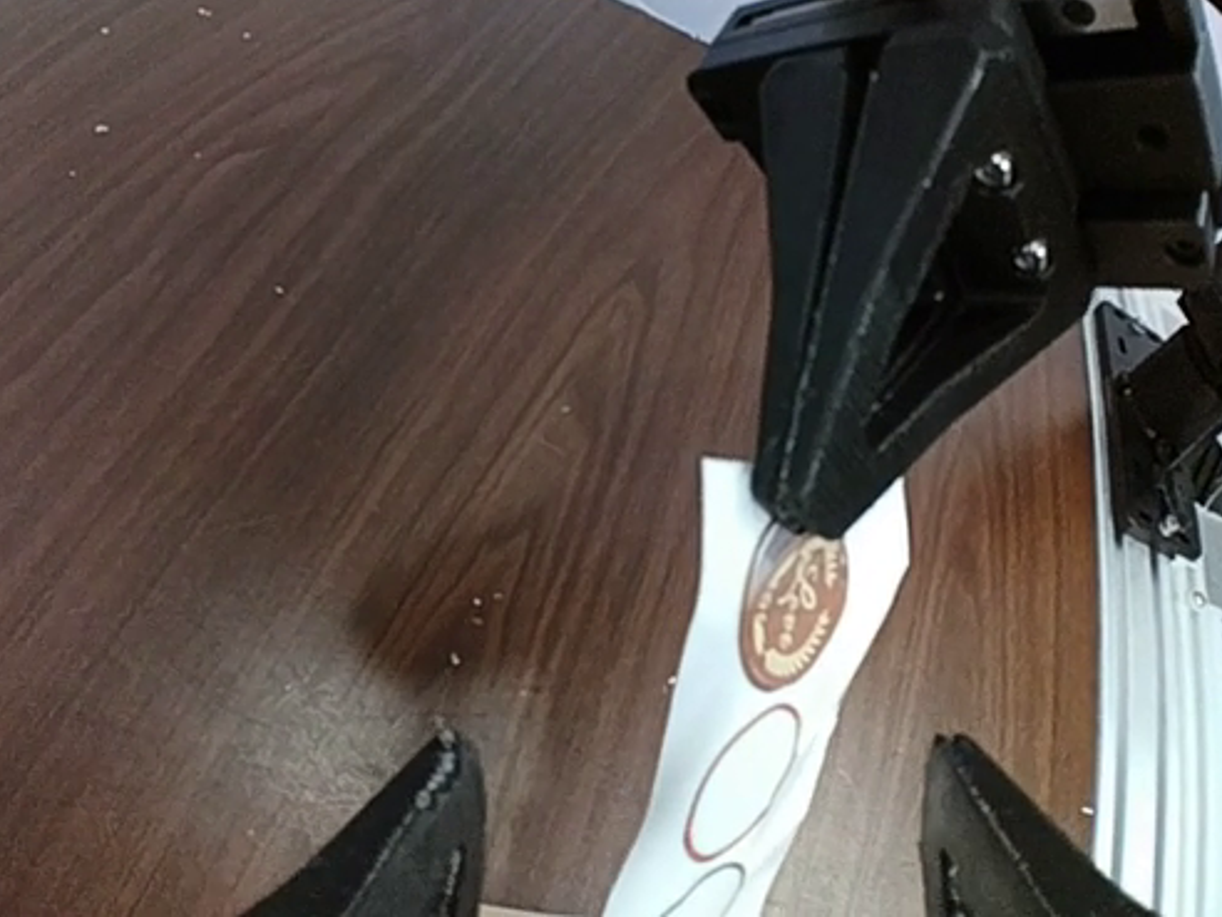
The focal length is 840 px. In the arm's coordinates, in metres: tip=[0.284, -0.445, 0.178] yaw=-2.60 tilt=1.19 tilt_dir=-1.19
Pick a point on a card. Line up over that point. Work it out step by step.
Card: at (753, 756)
Going straight down, the gripper lands at: (492, 878)
Error right in the picture ≈ 0.021 m
Error up in the picture ≈ 0.011 m
Picture right, in the arm's axes = (cos(yaw), sin(yaw)) = (cos(-2.60), sin(-2.60)) = (-0.857, -0.516)
Picture up, in the arm's axes = (-sin(yaw), cos(yaw)) = (0.516, -0.857)
Move = error right × picture right + error up × picture up = 0.021 × (-0.857, -0.516) + 0.011 × (0.516, -0.857) = (-0.012, -0.020) m
Goal = tip + move = (0.284, -0.445) + (-0.012, -0.020) = (0.272, -0.465) m
Distance to move = √((-0.012)² + (-0.020)²) = 0.023 m
Lined up to begin with (within 0.02 m)? 0.023 ≥ 0.02, so no
